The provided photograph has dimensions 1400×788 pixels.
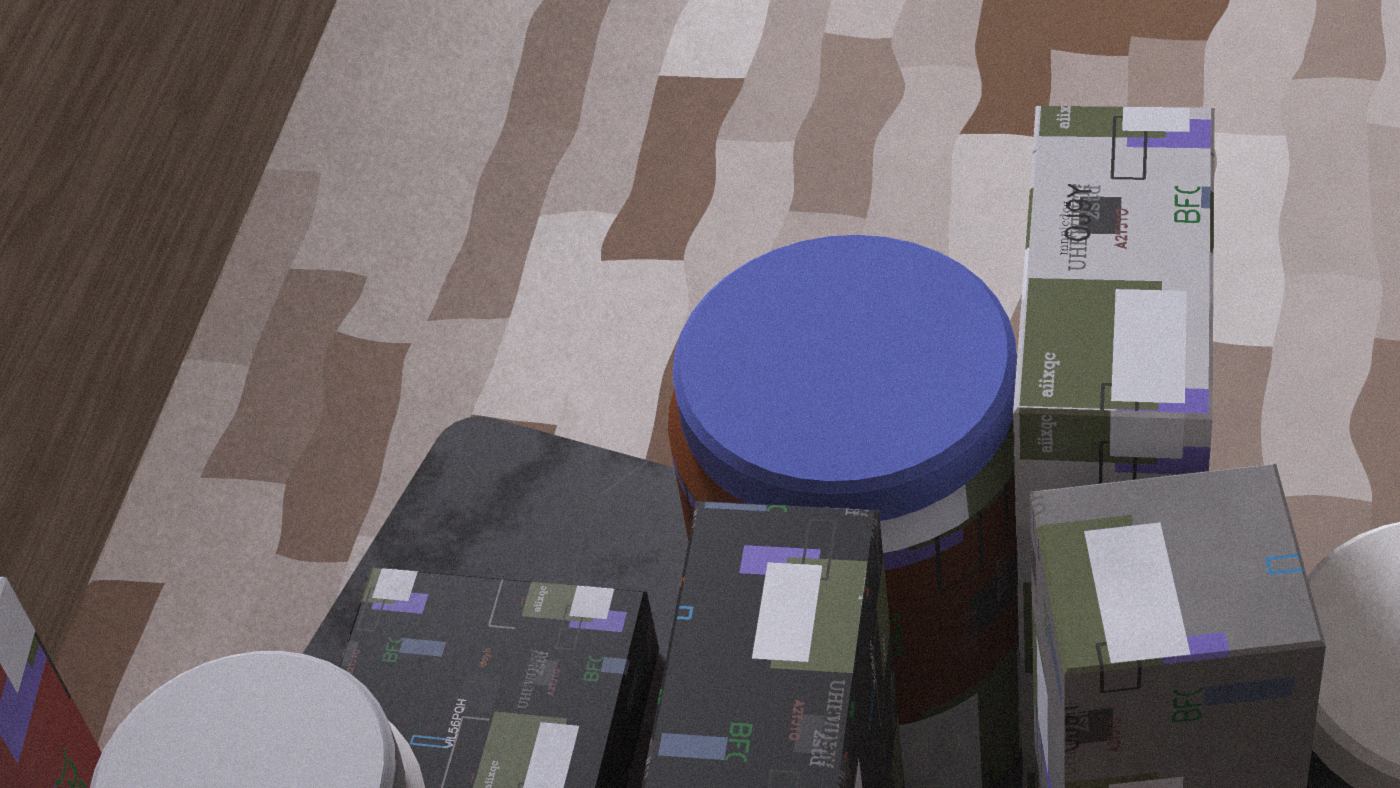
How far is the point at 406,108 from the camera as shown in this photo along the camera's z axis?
0.833 meters

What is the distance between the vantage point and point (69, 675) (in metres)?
0.694

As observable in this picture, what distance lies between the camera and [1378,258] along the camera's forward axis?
2.431 feet

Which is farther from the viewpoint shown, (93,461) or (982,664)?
(93,461)

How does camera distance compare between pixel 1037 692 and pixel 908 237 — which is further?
pixel 908 237

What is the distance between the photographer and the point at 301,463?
736 millimetres

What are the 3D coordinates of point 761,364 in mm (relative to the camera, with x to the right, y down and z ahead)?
(14, -7, 552)

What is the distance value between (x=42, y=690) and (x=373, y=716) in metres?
0.080

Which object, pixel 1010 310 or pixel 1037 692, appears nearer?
pixel 1037 692

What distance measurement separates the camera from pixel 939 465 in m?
0.530

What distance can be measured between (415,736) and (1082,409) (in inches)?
9.35

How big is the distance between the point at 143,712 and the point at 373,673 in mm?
133

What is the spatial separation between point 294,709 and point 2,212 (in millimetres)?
796

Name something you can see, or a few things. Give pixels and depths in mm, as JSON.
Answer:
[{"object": "jar", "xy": [891, 432], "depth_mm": 535}]

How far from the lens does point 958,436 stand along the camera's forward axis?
532 millimetres

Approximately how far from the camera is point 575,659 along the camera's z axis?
64.4 cm

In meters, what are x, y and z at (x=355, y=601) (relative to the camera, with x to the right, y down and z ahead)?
(-0.097, 0.059, 0.700)

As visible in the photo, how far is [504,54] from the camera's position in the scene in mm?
846
